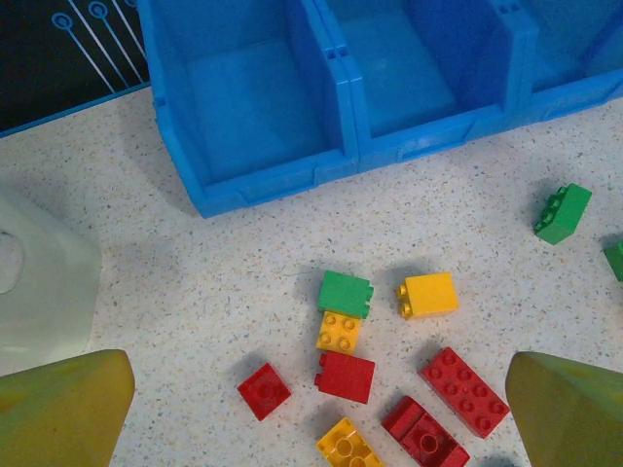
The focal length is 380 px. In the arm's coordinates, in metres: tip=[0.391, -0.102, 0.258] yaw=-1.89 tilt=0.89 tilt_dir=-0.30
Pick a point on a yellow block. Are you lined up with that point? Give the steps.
Yellow block: at (426, 296)
Spot straight below the gripper: (325, 390)
Error right in the image ≈ 0.084 m
Error up in the image ≈ 0.072 m
Image right, in the arm's axes = (cos(yaw), sin(yaw)) = (cos(-1.89), sin(-1.89)) = (-0.314, -0.949)
Image up, in the arm's axes = (-sin(yaw), cos(yaw)) = (0.949, -0.314)
Move = error right × image right + error up × image up = 0.084 × (-0.314, -0.949) + 0.072 × (0.949, -0.314) = (0.042, -0.102) m
New position = tip + move = (0.391, -0.102) + (0.042, -0.102) = (0.433, -0.204) m
Distance to move = √(0.042² + (-0.102)²) = 0.110 m
Lined up (within 0.02 m)? 0.110 ≥ 0.02, so no
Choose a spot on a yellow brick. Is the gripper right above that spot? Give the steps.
Yellow brick: at (338, 335)
Spot straight below the gripper: (325, 390)
Error right in the image ≈ 0.011 m
Error up in the image ≈ 0.043 m
Image right, in the arm's axes = (cos(yaw), sin(yaw)) = (cos(-1.89), sin(-1.89)) = (-0.314, -0.949)
Image up, in the arm's axes = (-sin(yaw), cos(yaw)) = (0.949, -0.314)
Move = error right × image right + error up × image up = 0.011 × (-0.314, -0.949) + 0.043 × (0.949, -0.314) = (0.037, -0.024) m
New position = tip + move = (0.391, -0.102) + (0.037, -0.024) = (0.428, -0.126) m
Distance to move = √(0.037² + (-0.024)²) = 0.044 m
Lined up (within 0.02 m)? 0.044 ≥ 0.02, so no
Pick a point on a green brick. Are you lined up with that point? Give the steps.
Green brick: at (345, 294)
Spot straight below the gripper: (325, 390)
Error right in the image ≈ 0.018 m
Error up in the image ≈ 0.074 m
Image right, in the arm's axes = (cos(yaw), sin(yaw)) = (cos(-1.89), sin(-1.89)) = (-0.314, -0.949)
Image up, in the arm's axes = (-sin(yaw), cos(yaw)) = (0.949, -0.314)
Move = error right × image right + error up × image up = 0.018 × (-0.314, -0.949) + 0.074 × (0.949, -0.314) = (0.065, -0.040) m
New position = tip + move = (0.391, -0.102) + (0.065, -0.040) = (0.456, -0.142) m
Distance to move = √(0.065² + (-0.040)²) = 0.076 m
Lined up (within 0.02 m)? 0.076 ≥ 0.02, so no
